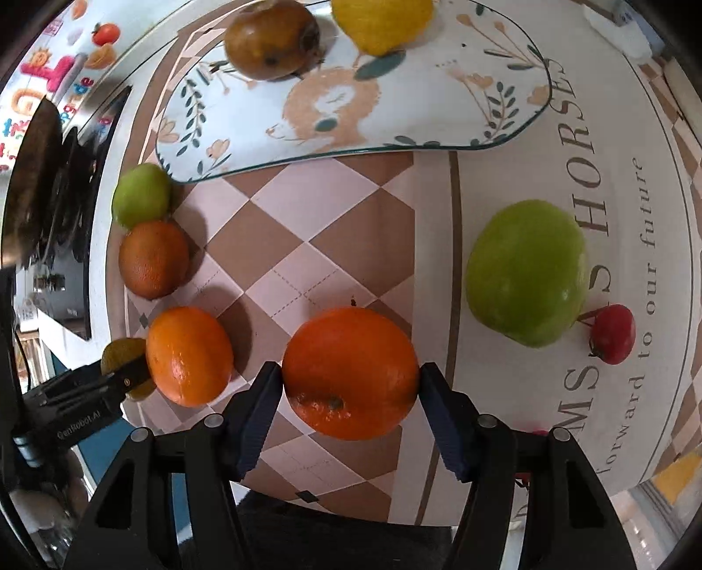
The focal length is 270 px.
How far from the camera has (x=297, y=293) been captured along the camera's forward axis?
15.3 centimetres

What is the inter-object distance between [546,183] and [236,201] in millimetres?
192

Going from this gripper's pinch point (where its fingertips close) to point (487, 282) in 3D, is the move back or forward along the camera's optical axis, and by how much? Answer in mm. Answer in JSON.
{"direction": "back", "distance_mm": 37}

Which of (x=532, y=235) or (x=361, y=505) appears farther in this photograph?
(x=361, y=505)

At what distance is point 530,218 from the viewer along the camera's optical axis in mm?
82

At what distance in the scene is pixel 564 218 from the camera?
0.08 metres

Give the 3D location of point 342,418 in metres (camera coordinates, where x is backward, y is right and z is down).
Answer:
(-0.093, -0.002, 0.044)

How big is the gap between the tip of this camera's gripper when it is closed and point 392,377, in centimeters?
3.9

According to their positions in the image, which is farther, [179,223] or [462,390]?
[179,223]

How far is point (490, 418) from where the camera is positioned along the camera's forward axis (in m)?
0.07

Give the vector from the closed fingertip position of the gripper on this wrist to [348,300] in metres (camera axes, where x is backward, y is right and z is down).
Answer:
(-0.016, -0.001, -0.035)

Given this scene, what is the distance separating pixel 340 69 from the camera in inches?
5.13

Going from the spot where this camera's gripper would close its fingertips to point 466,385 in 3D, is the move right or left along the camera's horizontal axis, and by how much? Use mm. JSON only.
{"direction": "right", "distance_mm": 62}

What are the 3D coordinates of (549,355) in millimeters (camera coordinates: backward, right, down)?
(-117, 111, 32)

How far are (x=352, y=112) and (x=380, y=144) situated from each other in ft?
0.14

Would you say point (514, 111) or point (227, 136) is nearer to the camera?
point (514, 111)

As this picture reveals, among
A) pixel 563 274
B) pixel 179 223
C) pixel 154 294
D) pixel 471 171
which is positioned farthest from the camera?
pixel 179 223

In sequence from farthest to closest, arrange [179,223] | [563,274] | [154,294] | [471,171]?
[179,223], [154,294], [471,171], [563,274]

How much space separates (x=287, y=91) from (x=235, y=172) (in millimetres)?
74

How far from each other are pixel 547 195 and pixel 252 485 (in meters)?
0.29

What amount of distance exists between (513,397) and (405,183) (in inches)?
5.20

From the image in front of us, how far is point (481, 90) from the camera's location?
0.11 m

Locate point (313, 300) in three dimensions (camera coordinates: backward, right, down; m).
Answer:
(-0.150, -0.020, 0.002)

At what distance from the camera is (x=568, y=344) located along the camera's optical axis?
0.371 feet

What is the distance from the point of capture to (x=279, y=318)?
0.514 ft

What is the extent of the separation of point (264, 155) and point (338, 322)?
0.11m

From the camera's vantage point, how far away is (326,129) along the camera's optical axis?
133mm
